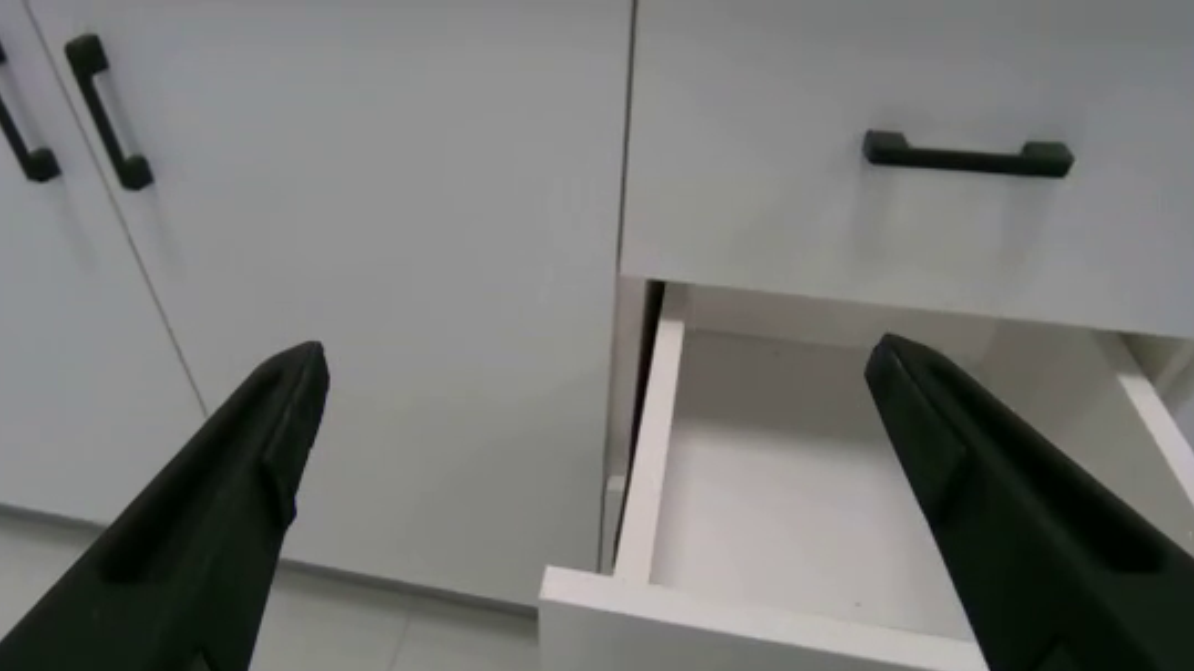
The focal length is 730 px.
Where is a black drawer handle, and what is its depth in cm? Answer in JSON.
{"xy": [1044, 158], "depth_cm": 38.2}
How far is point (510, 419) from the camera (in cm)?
60.4
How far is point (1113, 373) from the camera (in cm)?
48.3
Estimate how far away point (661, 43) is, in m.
0.399
